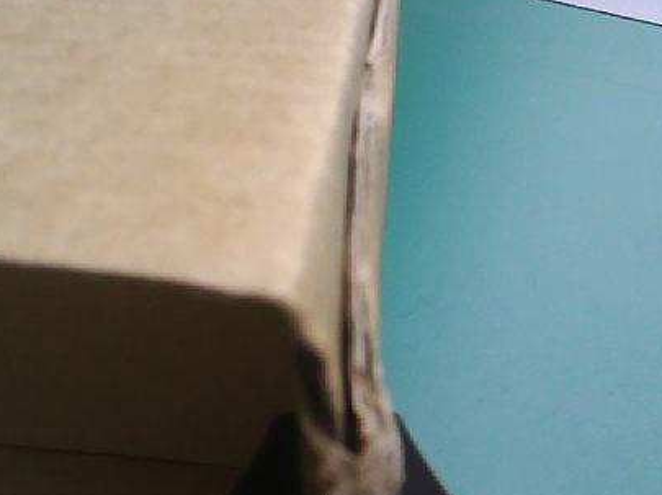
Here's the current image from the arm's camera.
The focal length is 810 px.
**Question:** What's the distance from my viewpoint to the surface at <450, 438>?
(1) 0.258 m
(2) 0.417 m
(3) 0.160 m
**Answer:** (1) 0.258 m

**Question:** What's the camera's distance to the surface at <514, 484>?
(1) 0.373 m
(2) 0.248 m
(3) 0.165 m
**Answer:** (2) 0.248 m

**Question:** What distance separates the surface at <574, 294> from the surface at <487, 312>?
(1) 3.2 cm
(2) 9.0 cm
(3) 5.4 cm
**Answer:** (1) 3.2 cm

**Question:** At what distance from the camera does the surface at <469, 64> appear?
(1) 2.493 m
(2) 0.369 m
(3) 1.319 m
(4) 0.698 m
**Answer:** (2) 0.369 m

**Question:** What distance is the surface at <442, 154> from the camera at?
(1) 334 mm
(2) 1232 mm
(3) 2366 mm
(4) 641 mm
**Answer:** (1) 334 mm

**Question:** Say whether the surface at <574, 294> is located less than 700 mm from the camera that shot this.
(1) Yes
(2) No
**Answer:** (1) Yes

